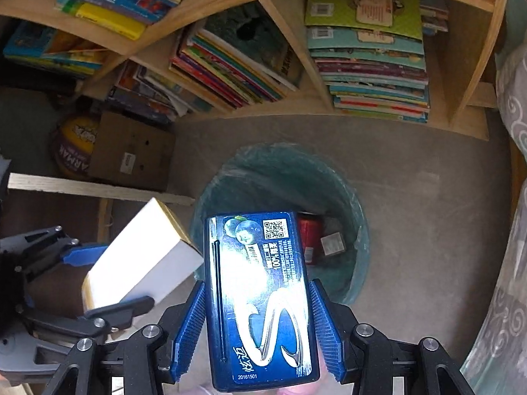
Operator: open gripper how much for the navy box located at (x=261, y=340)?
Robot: 4.8 cm
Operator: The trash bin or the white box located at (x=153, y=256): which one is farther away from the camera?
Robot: The trash bin
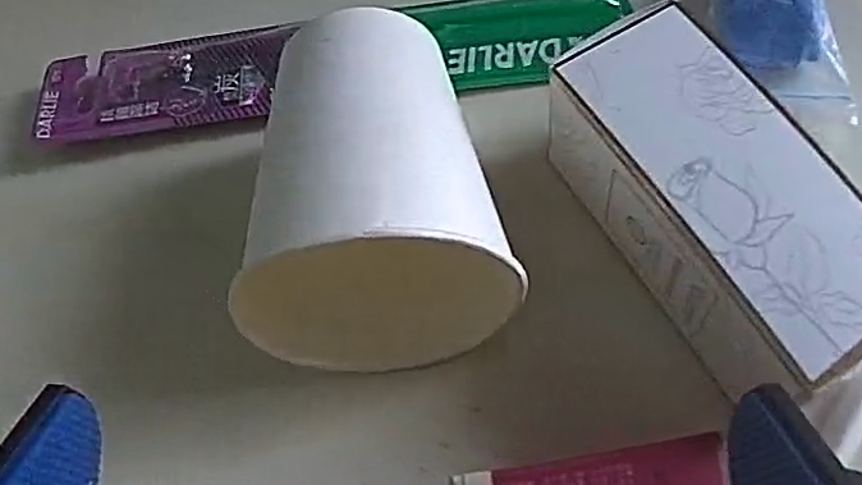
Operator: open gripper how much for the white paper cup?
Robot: 6.2 cm
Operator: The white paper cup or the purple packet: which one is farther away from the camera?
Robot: The purple packet
